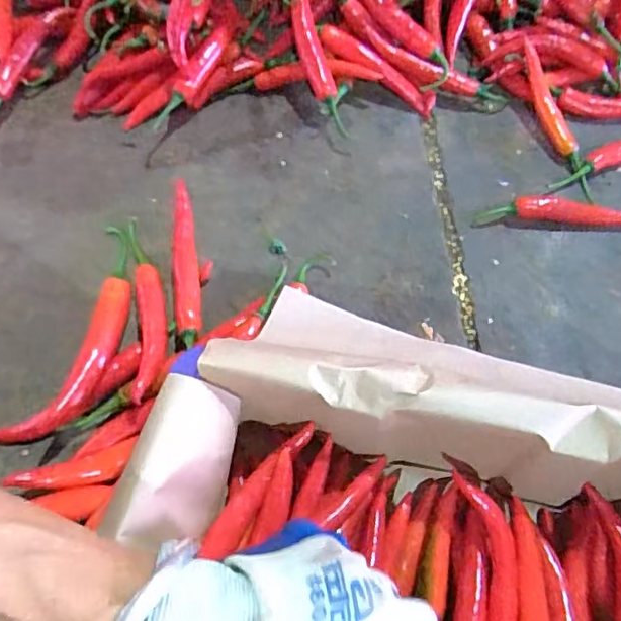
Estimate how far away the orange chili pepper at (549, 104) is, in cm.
53.6
